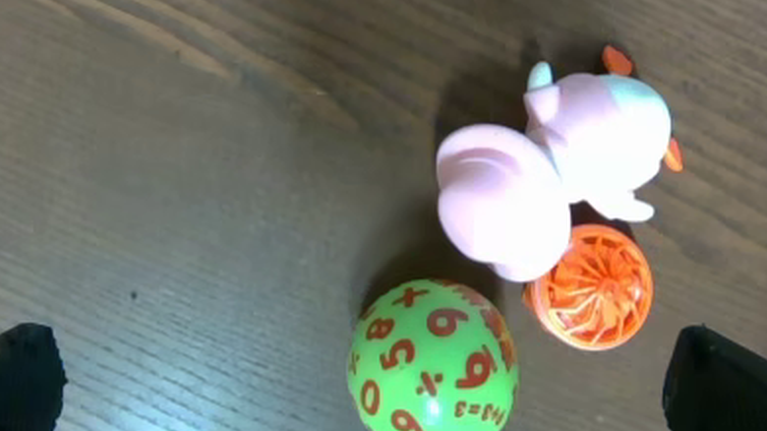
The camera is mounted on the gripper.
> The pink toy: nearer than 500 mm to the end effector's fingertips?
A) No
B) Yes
B
